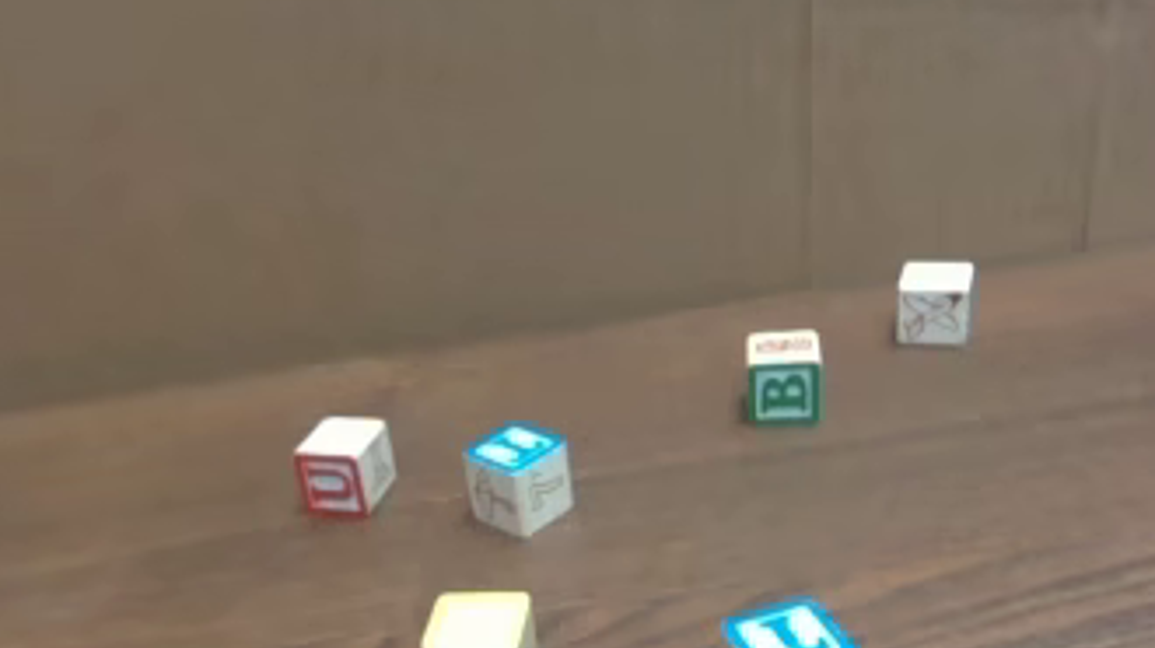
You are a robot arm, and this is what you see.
Query: Shifting the green-faced cube seen at 782,352 which way, right or left in the camera view, would widen the horizontal gap between it and the pale cube seen at 481,642?
1) right
2) left
Result: 1
Query: If this photo were flipped horizontally, left to right, would the pale cube seen at 481,642 be on the left or right side of the green-faced cube seen at 782,352?
1) right
2) left
Result: 1
Query: Suppose two grippers wait at opposite side edges of the image. Which one, right or left, has the shorter reach to the red-faced cube seen at 348,471?
1) left
2) right
Result: 1
